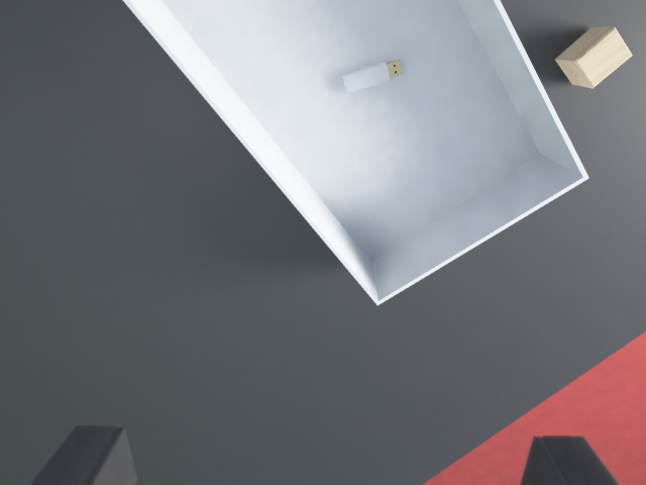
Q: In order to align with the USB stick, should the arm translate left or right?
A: right
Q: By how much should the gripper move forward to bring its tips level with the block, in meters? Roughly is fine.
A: 0.31m
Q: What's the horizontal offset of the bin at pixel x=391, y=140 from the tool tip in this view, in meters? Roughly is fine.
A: 0.06m to the right
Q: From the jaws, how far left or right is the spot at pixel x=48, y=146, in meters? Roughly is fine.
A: 0.27m to the left
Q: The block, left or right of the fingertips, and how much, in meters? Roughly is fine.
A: 0.21m to the right
